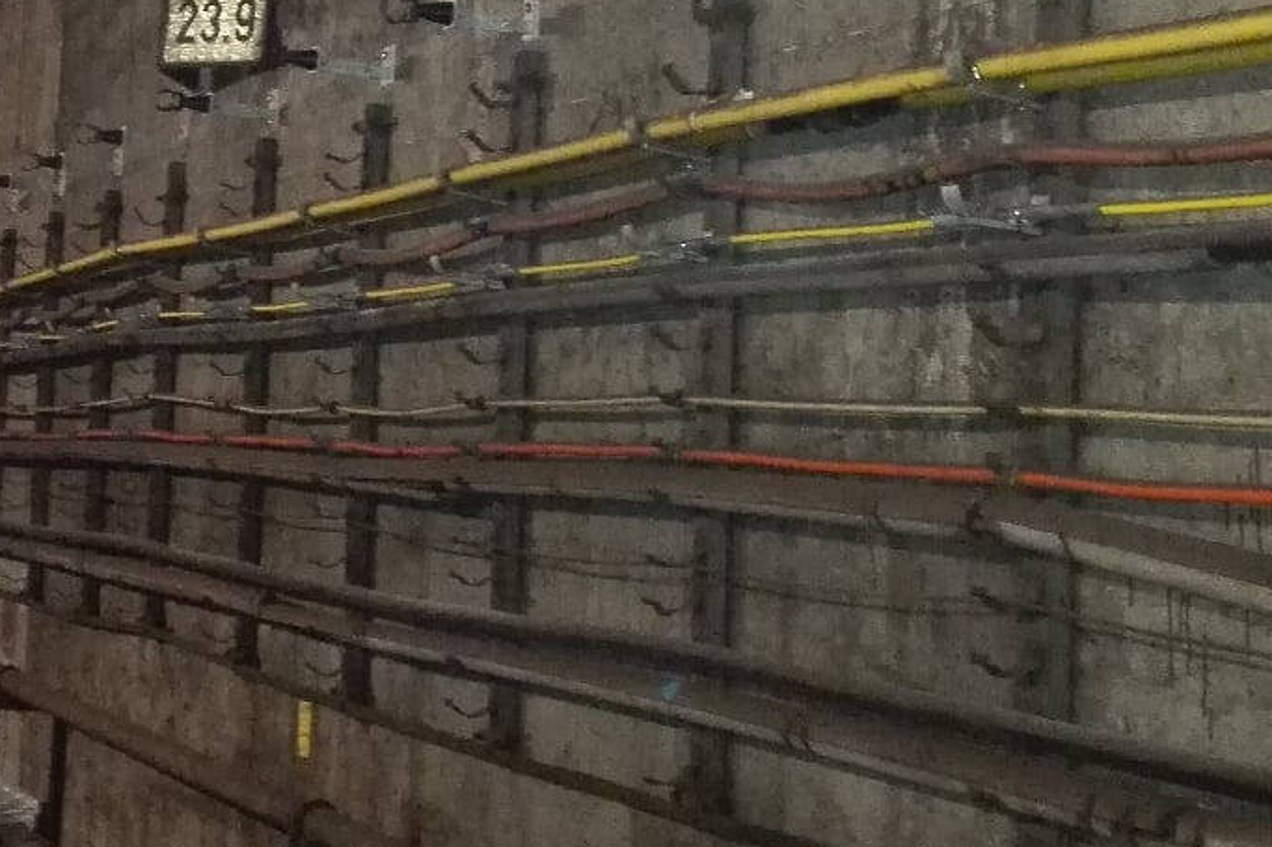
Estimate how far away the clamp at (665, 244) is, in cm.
437.8
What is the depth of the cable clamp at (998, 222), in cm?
335.1
